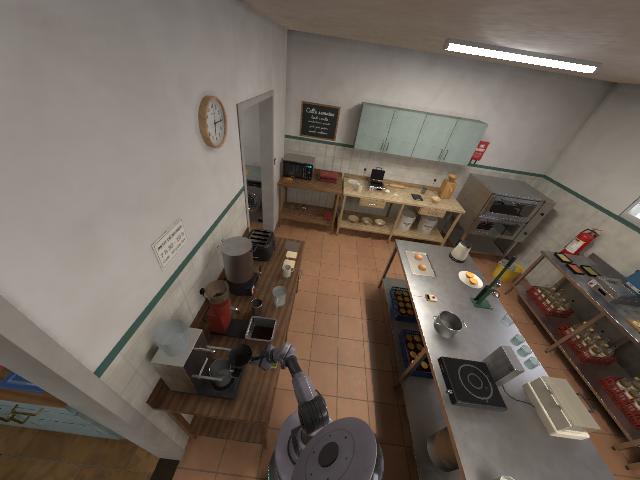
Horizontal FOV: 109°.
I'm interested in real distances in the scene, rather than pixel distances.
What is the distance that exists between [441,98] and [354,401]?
13.264ft

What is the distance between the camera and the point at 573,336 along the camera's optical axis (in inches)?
102.08

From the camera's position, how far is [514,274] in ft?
12.005

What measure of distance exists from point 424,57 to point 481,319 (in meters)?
3.314

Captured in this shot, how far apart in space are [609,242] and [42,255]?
4.986 meters

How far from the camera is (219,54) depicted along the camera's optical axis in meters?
1.450

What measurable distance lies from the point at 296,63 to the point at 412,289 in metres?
3.352

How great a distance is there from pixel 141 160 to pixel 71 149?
0.275 meters

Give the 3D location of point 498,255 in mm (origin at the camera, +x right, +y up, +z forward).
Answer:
(3180, -276, 4063)

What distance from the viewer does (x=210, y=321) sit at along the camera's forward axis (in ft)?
5.034

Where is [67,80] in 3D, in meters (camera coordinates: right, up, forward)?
(-0.734, 0.463, 0.663)

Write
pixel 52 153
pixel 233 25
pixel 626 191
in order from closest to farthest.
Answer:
pixel 52 153 → pixel 233 25 → pixel 626 191

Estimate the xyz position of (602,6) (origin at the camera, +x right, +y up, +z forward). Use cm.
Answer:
(90.4, 74.8, 73.0)

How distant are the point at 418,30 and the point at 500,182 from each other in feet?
10.224

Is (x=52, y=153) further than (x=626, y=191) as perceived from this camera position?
No

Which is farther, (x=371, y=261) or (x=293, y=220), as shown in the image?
(x=293, y=220)

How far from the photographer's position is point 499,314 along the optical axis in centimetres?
210.5

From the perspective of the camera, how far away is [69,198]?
2.341 feet

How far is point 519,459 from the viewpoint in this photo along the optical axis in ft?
4.255

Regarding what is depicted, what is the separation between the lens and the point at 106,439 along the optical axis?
1.775m

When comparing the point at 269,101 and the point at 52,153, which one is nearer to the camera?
the point at 52,153

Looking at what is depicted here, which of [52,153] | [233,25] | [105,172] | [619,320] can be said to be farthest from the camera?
[619,320]

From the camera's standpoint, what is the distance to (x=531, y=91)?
3.185 metres
